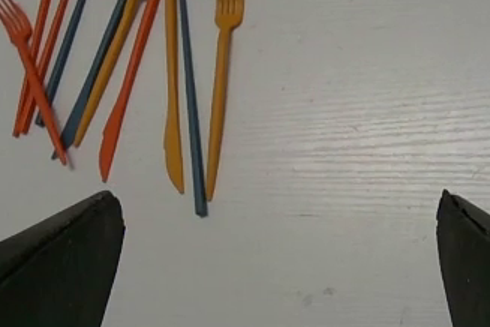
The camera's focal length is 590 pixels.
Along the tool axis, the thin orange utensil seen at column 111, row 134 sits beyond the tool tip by two hundred thirteen millimetres.
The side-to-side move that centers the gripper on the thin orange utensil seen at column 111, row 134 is one hundred forty-five millimetres to the left.
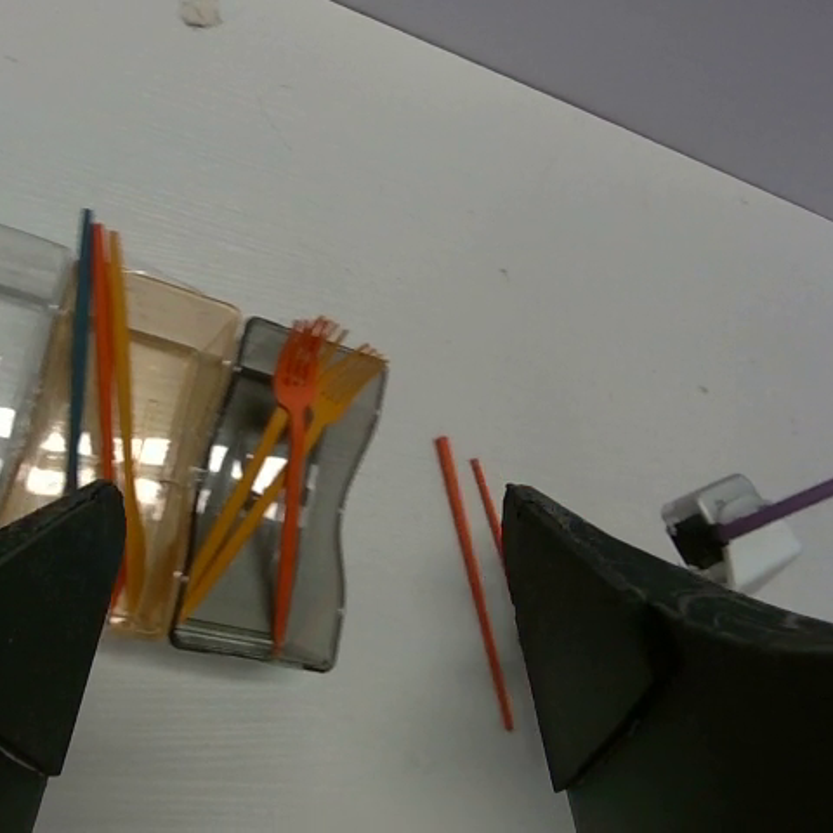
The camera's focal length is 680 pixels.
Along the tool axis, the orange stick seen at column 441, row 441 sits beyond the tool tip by one hundred eighty-nine millimetres.
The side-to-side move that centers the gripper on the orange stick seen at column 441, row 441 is seventy-three millimetres to the right.
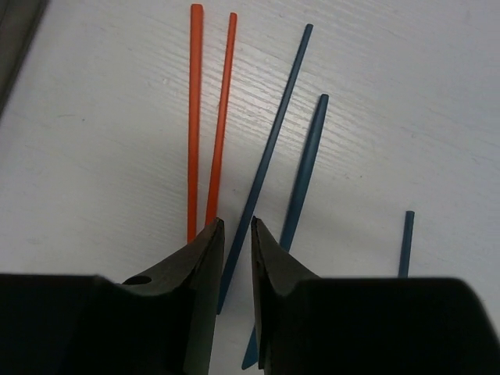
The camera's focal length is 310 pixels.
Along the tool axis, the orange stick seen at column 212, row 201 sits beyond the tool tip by thirty-five millimetres.
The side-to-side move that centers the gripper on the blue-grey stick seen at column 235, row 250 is three millimetres to the left.
